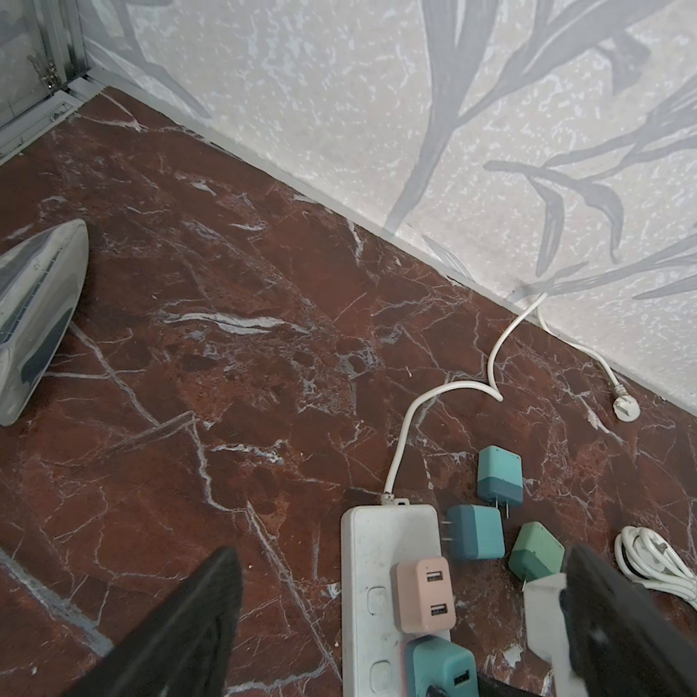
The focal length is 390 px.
Centering the claw on the teal plug seen at (438, 661) means moving it 2 centimetres right and 18 centimetres down.
The along-axis distance from the fingertips to the teal plug seen at (438, 661) works out to 7 centimetres.
